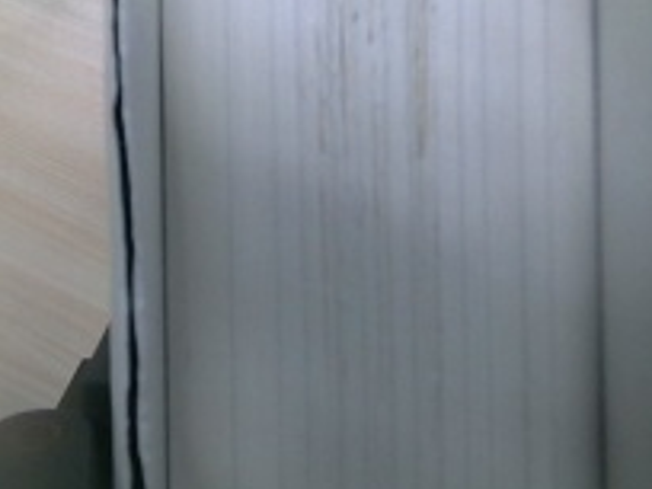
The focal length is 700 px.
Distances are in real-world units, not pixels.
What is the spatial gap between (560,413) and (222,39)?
46 millimetres

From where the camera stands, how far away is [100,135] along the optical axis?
0.291 metres

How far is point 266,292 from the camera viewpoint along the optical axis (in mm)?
64

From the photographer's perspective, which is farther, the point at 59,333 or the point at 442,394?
the point at 59,333

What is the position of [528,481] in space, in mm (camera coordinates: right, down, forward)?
(18, 22, 64)

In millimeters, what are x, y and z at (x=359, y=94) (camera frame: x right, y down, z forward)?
(3, -14, 64)

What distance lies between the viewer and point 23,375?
0.290 meters

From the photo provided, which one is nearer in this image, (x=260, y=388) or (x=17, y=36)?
(x=260, y=388)

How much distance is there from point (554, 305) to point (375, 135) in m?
0.022

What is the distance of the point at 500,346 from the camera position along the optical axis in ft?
0.210

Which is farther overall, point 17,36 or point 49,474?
point 17,36

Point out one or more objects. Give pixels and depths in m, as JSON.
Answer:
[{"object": "white page block", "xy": [388, 263], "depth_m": 0.064}]

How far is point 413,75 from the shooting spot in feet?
0.211

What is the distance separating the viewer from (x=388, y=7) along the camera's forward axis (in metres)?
0.064

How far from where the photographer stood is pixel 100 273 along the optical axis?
29.1cm

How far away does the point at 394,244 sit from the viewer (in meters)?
0.064

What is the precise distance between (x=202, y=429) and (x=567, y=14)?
50mm
